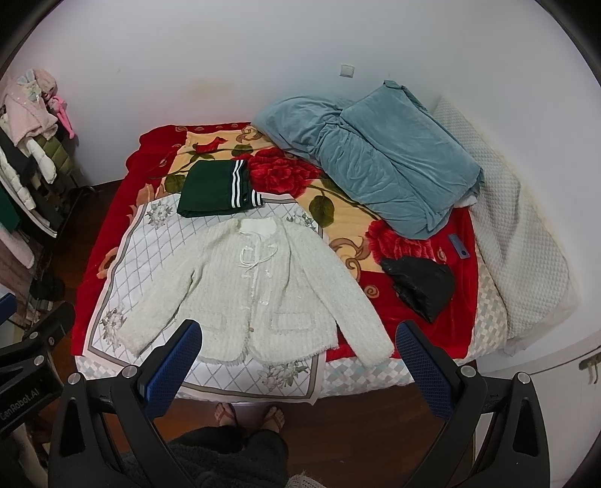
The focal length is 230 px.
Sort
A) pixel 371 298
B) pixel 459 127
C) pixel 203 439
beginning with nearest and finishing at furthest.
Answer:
1. pixel 203 439
2. pixel 371 298
3. pixel 459 127

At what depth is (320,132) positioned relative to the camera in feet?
3.141

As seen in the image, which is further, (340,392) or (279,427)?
(279,427)

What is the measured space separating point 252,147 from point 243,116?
330 millimetres

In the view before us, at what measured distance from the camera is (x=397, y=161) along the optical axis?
902 mm

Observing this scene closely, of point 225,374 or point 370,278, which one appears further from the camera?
point 370,278

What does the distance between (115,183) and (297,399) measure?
2162mm

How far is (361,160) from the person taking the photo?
3.100ft

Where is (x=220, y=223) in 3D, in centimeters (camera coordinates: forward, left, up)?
(85.3, 29.9, 12.0)

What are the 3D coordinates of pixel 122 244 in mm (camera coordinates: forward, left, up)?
(768, 743, 46)

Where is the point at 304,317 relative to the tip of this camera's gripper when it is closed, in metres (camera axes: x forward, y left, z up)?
(0.573, -0.018, -0.157)

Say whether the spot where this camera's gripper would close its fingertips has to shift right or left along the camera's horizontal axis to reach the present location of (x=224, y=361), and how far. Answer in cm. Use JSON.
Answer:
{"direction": "left", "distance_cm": 21.3}

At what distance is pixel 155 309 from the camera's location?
66.0 cm

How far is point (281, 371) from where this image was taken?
24.34 inches

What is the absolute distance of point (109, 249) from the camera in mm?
745

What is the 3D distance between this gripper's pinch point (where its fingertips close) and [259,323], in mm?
589

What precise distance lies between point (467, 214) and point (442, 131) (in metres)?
0.487

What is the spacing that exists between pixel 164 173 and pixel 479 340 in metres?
1.716

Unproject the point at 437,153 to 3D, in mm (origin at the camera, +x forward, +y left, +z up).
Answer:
(847, -645, 469)

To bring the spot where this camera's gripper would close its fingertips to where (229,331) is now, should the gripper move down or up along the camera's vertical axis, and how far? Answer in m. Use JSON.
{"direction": "down", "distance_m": 0.197}

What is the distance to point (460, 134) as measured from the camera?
1.004 meters

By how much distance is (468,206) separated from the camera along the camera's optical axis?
104.4cm

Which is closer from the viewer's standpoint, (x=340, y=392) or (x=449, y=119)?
(x=340, y=392)

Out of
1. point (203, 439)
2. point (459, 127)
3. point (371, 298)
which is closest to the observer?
point (203, 439)

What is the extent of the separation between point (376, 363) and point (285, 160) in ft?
3.277

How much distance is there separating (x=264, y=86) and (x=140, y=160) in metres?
0.851

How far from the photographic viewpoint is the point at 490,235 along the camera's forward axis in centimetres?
88.9
